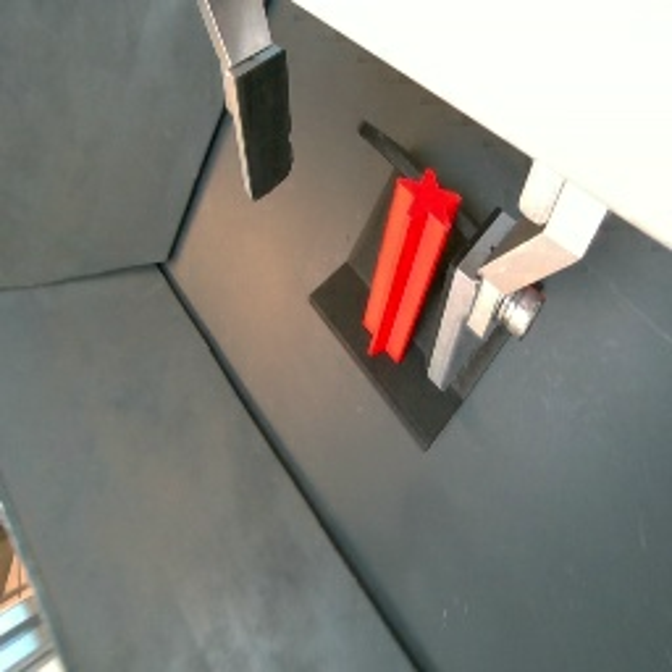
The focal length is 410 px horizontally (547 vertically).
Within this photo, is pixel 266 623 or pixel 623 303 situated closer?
pixel 623 303

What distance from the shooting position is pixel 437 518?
311 millimetres

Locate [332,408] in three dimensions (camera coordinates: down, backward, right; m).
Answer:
(0.046, -0.352, 0.003)

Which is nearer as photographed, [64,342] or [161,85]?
[161,85]

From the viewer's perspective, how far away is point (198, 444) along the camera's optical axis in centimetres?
37.8

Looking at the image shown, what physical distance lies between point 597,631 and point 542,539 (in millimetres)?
51

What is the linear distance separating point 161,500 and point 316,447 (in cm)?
14.1

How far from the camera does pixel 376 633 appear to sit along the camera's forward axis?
32.7 centimetres

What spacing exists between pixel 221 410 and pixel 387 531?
0.173 m

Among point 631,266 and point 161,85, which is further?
point 161,85

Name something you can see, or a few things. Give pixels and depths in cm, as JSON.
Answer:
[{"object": "fixture", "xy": [350, 295], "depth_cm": 31.3}]

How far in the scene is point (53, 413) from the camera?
0.385m

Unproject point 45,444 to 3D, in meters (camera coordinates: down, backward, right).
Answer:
(0.075, -0.374, -0.261)

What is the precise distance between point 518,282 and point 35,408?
43.8 cm

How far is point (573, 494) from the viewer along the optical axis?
0.262 m

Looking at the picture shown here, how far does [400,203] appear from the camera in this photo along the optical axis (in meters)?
0.226

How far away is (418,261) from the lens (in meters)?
0.234

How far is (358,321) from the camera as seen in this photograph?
0.305 metres
